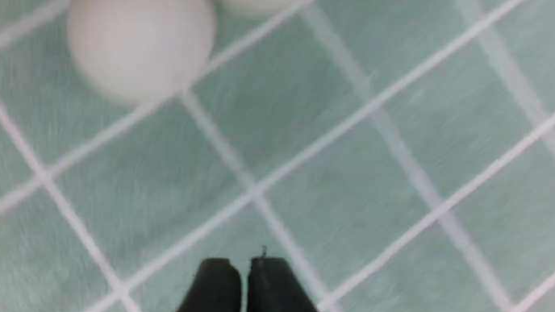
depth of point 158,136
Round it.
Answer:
Around 0.20 metres.
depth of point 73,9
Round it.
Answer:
Close to 0.17 metres.
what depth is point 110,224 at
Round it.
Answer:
Roughly 0.20 metres.
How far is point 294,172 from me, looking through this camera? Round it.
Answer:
Depth: 0.21 metres.
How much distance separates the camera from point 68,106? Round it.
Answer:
Close to 0.20 metres.
